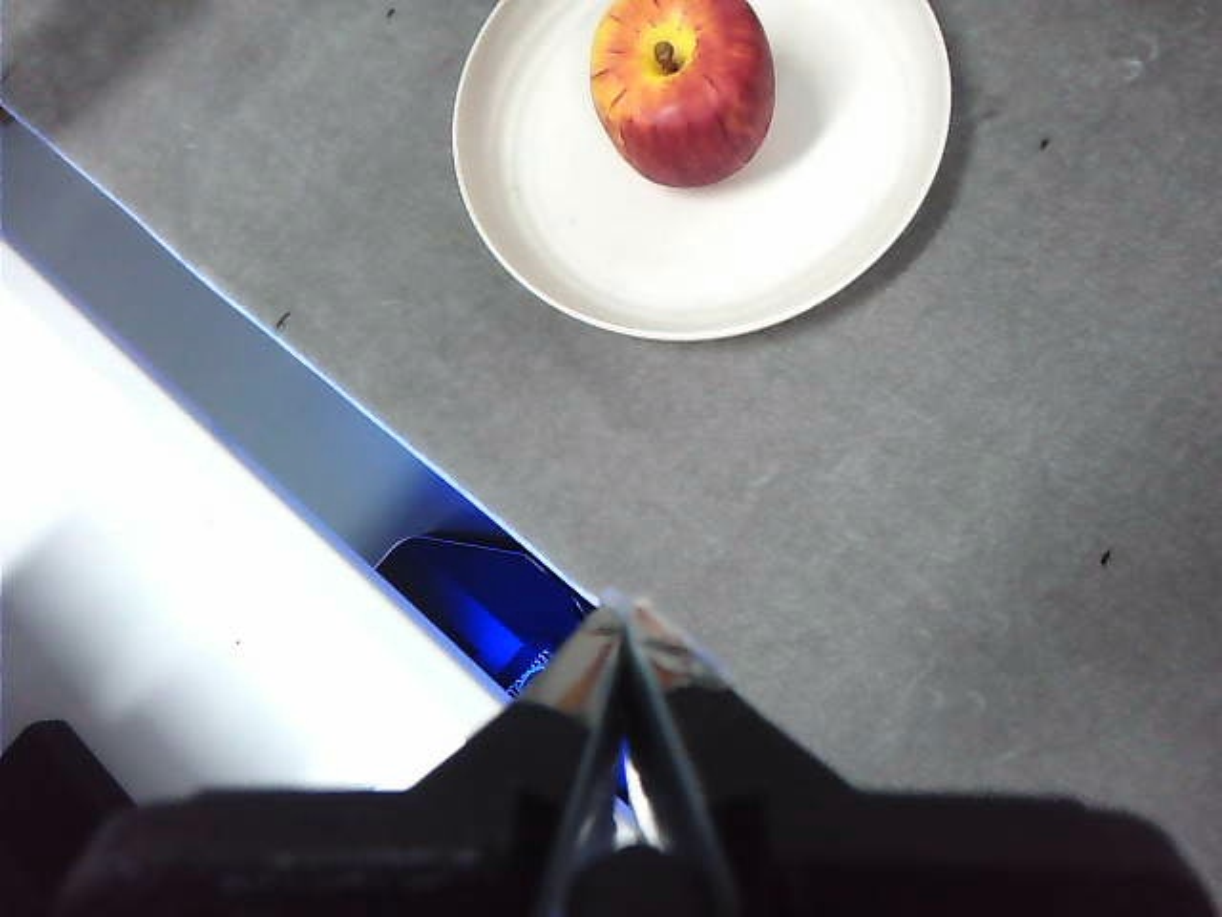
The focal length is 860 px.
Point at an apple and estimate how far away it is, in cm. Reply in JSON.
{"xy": [682, 86], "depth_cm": 30.6}
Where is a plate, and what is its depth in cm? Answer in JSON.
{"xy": [575, 213], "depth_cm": 36.9}
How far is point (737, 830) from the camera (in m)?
0.068
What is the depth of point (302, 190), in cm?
40.0
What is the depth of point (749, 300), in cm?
34.6
